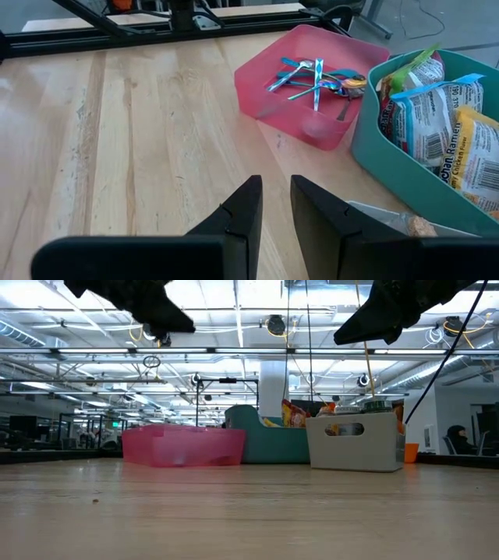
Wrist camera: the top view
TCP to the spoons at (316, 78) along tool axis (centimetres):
38
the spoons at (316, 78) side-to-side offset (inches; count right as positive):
4
